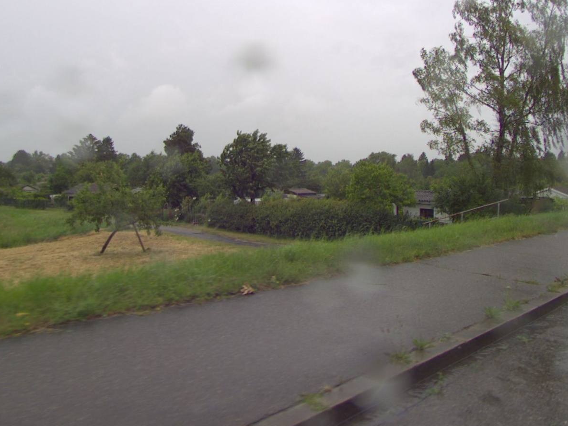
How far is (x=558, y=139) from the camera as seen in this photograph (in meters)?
31.6

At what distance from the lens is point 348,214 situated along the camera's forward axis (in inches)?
922

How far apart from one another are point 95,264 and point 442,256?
1151cm

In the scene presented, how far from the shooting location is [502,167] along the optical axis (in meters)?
29.8

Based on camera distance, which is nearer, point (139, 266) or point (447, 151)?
point (139, 266)

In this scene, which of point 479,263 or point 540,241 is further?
point 540,241

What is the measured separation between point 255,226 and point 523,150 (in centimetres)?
1590

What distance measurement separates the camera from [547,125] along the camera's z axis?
104ft

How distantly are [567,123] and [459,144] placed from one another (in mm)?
5896

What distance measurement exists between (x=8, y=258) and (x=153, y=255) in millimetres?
6454

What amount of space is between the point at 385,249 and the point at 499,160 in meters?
24.6

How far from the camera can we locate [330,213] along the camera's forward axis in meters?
24.3

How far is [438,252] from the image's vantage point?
30.2ft

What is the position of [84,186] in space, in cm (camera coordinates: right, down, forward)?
(-815, -101, 1864)

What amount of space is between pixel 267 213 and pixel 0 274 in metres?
16.3

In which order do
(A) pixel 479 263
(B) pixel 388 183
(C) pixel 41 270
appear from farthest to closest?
(B) pixel 388 183 > (C) pixel 41 270 > (A) pixel 479 263

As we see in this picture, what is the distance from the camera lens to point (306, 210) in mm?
25814

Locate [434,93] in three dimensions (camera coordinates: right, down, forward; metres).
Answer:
(9.44, -7.35, 30.97)

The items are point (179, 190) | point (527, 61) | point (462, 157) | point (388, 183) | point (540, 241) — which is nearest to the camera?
point (540, 241)

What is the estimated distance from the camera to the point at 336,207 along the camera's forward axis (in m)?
24.1

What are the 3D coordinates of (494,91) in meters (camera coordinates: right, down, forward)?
(11.22, -6.33, 26.59)

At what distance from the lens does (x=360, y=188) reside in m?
23.9
